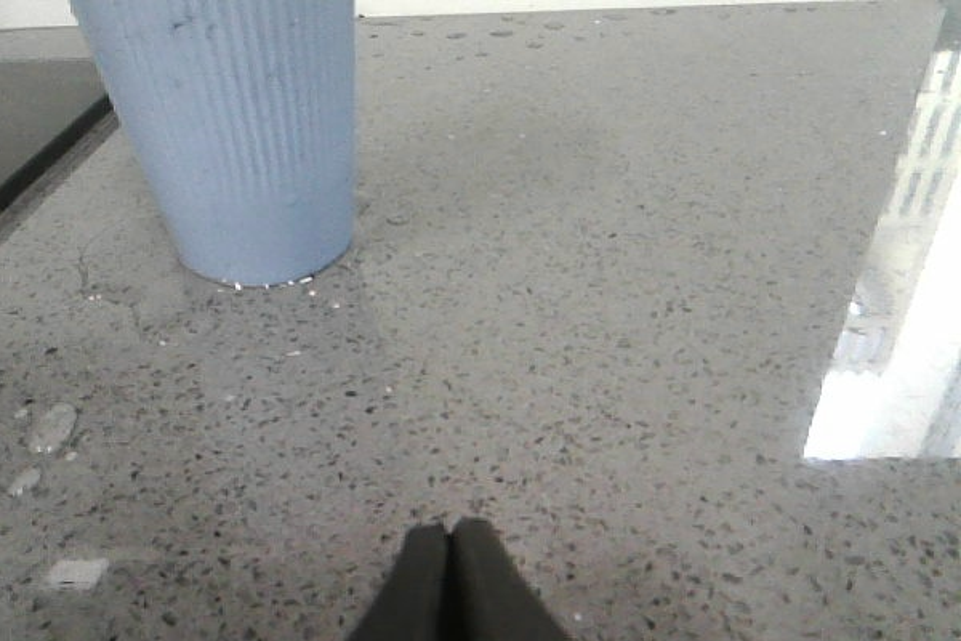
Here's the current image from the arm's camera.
aim check on the pale blue cup at (x=242, y=135), tolerance 5 cm
Options: Yes | No
Answer: No
Forward gap along the gripper's axis between gripper tips and the pale blue cup at (x=242, y=135)?
Options: 11.8 cm | 2.5 cm | 5.5 cm | 1.2 cm
Answer: 11.8 cm
